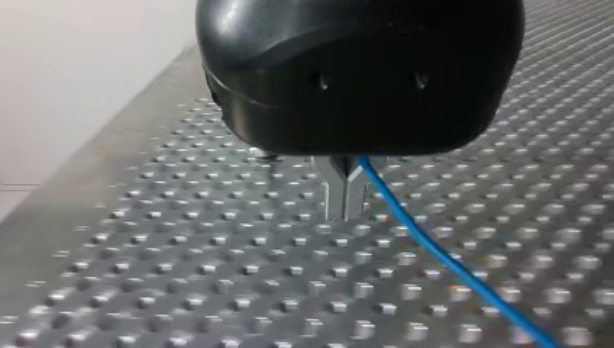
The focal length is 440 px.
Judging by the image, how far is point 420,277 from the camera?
0.632 ft

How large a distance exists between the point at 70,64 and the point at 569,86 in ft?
4.21

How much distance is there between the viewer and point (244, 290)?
189 millimetres

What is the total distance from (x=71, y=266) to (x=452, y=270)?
17.5cm

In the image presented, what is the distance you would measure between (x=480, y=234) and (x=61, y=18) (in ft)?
4.28

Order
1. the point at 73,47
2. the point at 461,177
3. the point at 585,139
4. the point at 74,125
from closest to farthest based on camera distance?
1. the point at 461,177
2. the point at 585,139
3. the point at 73,47
4. the point at 74,125

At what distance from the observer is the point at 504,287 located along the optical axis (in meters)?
0.19

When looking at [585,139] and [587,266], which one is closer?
[587,266]

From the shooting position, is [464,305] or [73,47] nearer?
[464,305]

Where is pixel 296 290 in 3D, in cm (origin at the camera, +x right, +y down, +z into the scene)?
(-0.7, 4.4, 18.8)

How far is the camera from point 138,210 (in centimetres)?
24.1

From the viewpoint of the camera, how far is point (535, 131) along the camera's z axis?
300 mm

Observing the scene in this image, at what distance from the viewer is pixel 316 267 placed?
0.655 ft

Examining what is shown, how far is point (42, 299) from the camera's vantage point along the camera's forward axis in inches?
7.45

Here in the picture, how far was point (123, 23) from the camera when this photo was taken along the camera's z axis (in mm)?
1171

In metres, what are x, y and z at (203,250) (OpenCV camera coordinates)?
(-0.052, 0.030, 0.212)

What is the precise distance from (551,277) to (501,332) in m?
0.04
